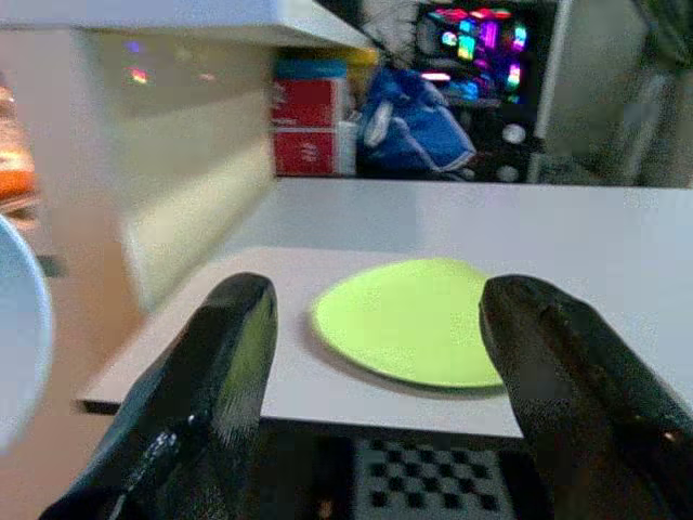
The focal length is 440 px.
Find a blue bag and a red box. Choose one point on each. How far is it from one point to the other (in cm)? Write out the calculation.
Blue bag: pixel (409, 130), depth: about 101.8 cm
Red box: pixel (304, 152), depth: about 100.5 cm
Gap across the image: about 24.8 cm
Depth gap = 101.8 - 100.5 = 1.3 cm
Distance = sqrt(gap across the image^2 + depth gap^2) = sqrt(24.8^2 + 1.3^2) = 24.8 cm
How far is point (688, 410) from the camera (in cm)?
6.1
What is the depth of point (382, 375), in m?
0.371
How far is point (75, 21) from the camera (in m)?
0.391
